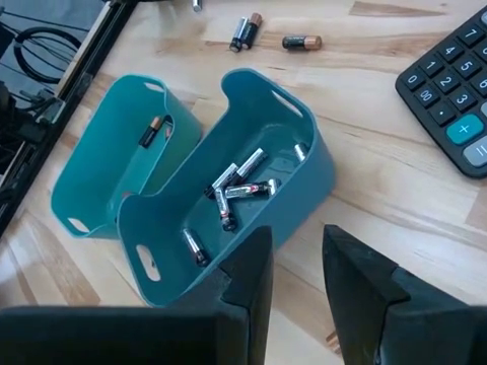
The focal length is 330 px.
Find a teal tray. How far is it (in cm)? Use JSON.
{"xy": [114, 168], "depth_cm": 47.5}
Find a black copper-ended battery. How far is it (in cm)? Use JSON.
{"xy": [294, 42], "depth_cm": 38.1}
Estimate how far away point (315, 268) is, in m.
0.28
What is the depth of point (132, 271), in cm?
28.7
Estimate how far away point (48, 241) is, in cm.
56.0
